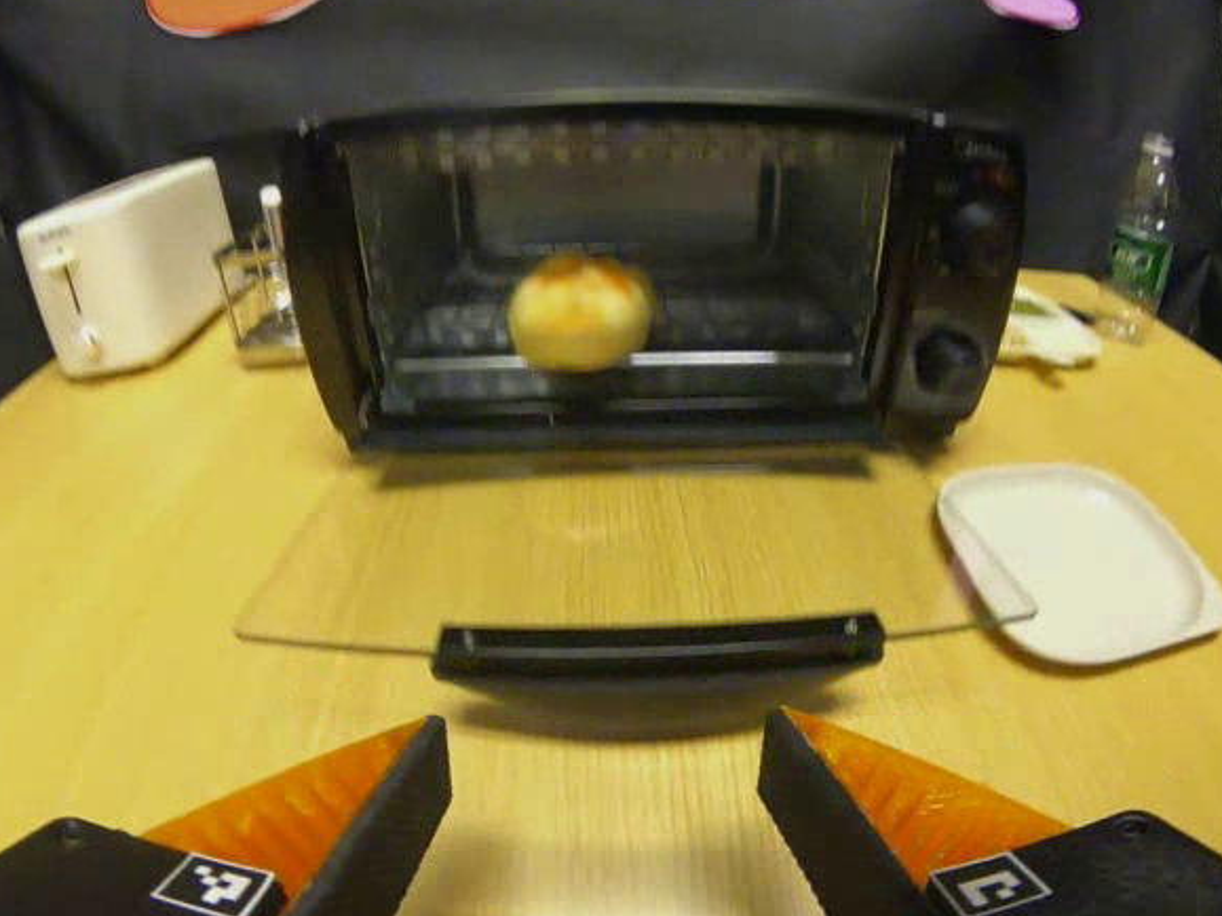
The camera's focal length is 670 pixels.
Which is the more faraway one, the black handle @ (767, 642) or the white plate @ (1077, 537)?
The white plate.
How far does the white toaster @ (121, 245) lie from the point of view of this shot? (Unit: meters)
Maybe 0.358 meters.
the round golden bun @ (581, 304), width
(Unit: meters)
That'd be about 0.061 meters.
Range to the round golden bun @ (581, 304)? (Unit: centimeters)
Somewhere near 27.8 centimeters.
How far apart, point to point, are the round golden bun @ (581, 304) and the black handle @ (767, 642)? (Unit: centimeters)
Looks like 17.5 centimeters.
